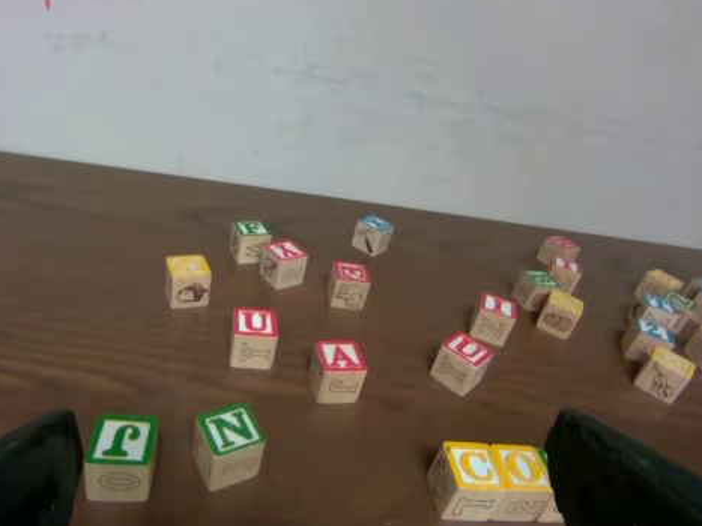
Operator: Quick one: depth of the point at (139, 493)? Report lengths in meters.
Robot: 0.235 m
Operator: Quick one: depth of the point at (495, 29)? Report lengths in meters.
Robot: 0.569 m
Operator: Quick one: depth of the point at (65, 133)? Report lengths in meters.
Robot: 0.538 m
Operator: Quick one: depth of the point at (116, 502)? Report lengths in meters.
Robot: 0.235 m
Operator: Quick one: depth of the point at (373, 101)? Report lengths in meters.
Robot: 0.586 m
Operator: Quick one: depth of the point at (373, 105)? Report lengths in meters.
Robot: 0.589 m
